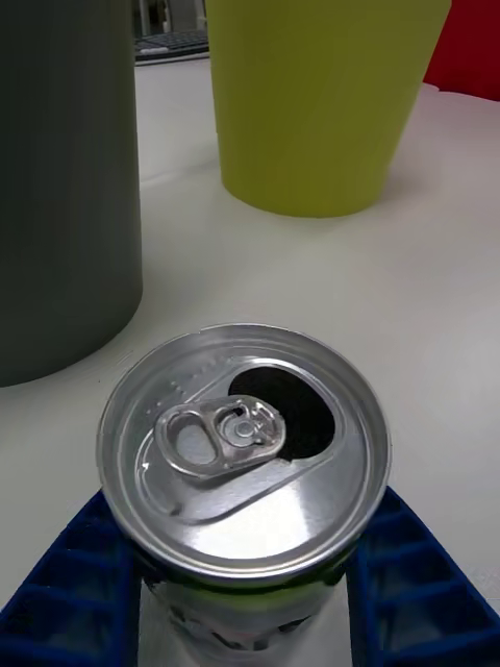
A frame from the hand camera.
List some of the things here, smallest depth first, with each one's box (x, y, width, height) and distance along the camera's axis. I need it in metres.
dark gray cup: [0, 0, 142, 386], 0.184 m
yellow-green cup: [206, 0, 245, 217], 0.281 m
red object: [425, 0, 75, 101], 0.696 m
black keyboard: [135, 30, 73, 35], 0.771 m

